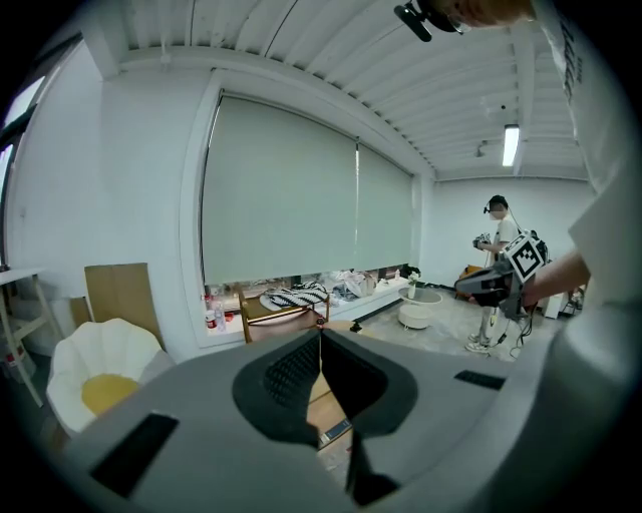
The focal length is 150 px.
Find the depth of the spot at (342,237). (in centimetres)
About 186.0 centimetres
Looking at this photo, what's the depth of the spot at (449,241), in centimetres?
About 302.0 centimetres
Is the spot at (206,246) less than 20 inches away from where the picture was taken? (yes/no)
No
